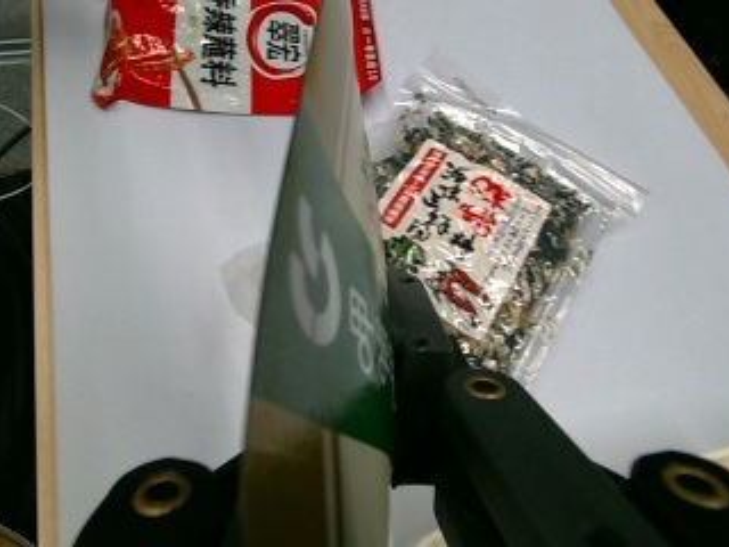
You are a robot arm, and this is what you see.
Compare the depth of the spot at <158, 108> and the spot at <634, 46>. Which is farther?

spot at <634, 46>

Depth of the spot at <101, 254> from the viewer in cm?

30.1

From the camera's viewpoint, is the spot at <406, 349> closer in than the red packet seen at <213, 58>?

Yes

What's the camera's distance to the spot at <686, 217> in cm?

38.6

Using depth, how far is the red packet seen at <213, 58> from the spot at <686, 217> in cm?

37.8

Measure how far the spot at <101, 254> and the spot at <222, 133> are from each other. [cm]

12.1

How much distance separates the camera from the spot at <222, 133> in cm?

35.3

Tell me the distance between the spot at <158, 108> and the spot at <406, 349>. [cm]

34.2

